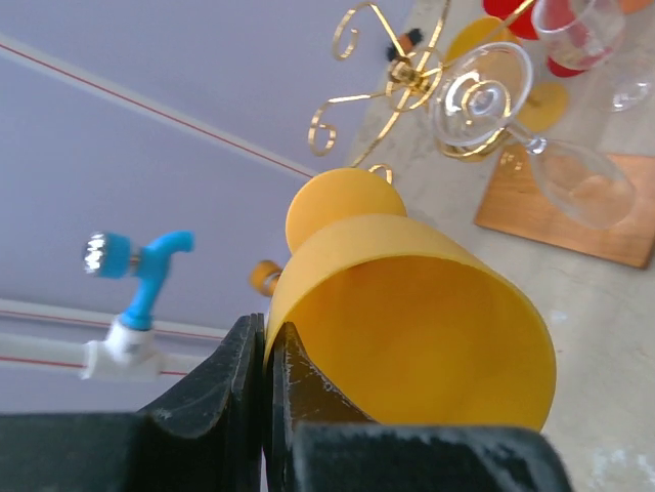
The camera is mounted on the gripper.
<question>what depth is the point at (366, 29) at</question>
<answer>33.9 in</answer>
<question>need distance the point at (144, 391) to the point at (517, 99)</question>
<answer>24.6 in</answer>
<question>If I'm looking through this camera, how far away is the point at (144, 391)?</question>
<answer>25.5 in</answer>
